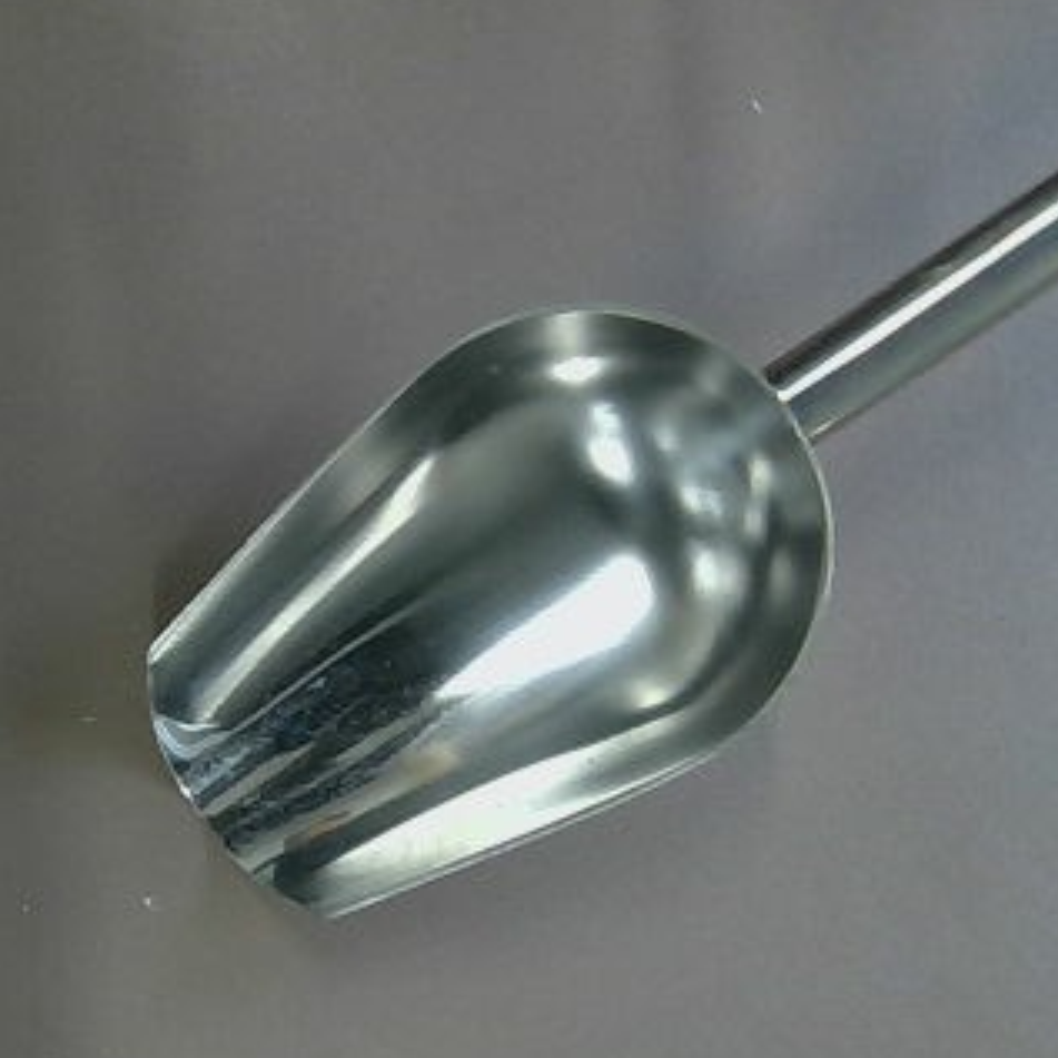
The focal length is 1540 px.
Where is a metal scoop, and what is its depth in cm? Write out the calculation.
Pixel: (545, 585)
Edges: (563, 311), (820, 600)
Span in pixels = √((820 − 563)² + (600 − 311)²) = 387 px
True span ≈ 7.7 cm
Depth = focal length × true span / span in pixels = 1540 × 7.7 / 387 = 30.6 cm
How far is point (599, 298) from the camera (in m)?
0.346
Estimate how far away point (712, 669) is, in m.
0.315
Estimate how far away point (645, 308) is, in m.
0.346
